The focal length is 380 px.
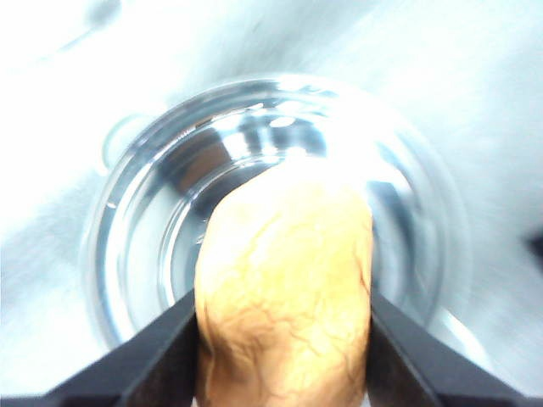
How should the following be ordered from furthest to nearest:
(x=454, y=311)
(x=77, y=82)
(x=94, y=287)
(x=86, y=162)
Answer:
(x=77, y=82)
(x=86, y=162)
(x=454, y=311)
(x=94, y=287)

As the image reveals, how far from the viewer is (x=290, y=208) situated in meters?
0.098

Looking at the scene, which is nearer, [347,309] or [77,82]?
[347,309]

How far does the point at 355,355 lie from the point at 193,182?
260mm

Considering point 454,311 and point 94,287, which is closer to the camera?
point 94,287

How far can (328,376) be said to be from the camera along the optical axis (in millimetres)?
88

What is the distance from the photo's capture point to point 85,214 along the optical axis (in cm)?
40.8

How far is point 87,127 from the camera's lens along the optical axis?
439 millimetres

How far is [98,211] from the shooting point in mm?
269

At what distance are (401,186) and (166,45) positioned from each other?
1.113ft

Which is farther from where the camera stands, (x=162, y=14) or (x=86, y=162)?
(x=162, y=14)

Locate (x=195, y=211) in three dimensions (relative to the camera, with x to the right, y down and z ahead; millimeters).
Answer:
(-74, 8, 342)

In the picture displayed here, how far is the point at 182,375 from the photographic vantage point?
0.306 feet

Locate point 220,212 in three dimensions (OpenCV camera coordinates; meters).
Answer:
(-0.016, 0.003, 0.102)

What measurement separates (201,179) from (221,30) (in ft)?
0.752

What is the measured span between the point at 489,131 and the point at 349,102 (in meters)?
0.213

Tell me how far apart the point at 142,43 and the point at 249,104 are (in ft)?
0.850

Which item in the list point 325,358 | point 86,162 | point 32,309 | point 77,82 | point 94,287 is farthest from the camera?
point 77,82

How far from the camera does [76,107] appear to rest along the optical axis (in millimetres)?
448

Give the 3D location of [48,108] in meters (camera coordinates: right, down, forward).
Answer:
(-0.269, -0.110, 0.451)

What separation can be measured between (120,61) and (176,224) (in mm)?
244

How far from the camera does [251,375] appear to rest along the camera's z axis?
8.8 cm

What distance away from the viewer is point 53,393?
6.8 centimetres
